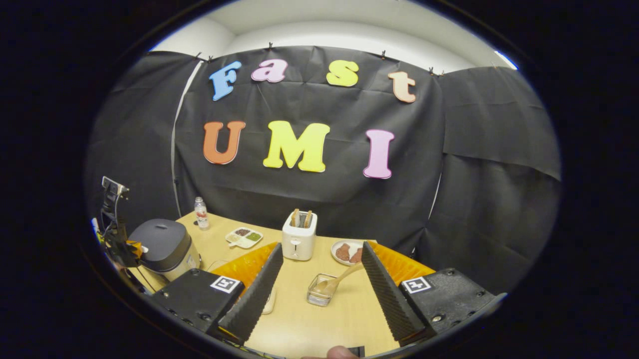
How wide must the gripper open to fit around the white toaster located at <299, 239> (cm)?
~12.0 cm

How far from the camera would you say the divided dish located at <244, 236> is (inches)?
~26.9 in

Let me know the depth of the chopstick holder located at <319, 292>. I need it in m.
~0.351 m

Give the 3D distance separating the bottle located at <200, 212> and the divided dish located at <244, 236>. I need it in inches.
~10.5 in

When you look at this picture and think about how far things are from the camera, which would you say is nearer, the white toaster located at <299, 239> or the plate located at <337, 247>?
The white toaster

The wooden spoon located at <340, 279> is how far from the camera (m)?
~0.368 m

